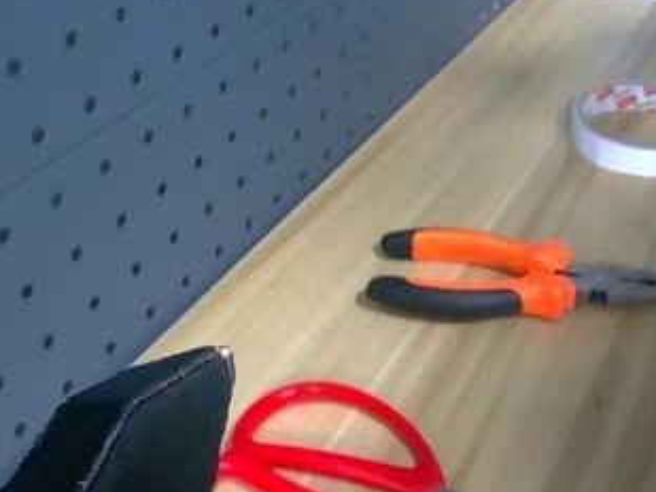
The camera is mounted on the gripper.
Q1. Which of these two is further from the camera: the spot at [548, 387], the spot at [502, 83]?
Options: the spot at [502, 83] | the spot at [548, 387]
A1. the spot at [502, 83]

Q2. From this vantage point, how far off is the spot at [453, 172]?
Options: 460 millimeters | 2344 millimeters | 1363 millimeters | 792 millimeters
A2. 460 millimeters

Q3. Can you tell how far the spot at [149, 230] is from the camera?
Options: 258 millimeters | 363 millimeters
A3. 363 millimeters

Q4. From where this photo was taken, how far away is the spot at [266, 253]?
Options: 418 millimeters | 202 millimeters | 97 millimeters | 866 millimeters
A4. 418 millimeters

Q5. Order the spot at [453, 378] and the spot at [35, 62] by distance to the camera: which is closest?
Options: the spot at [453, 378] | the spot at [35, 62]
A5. the spot at [35, 62]

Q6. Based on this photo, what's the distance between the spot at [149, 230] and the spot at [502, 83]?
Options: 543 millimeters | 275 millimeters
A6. 275 millimeters

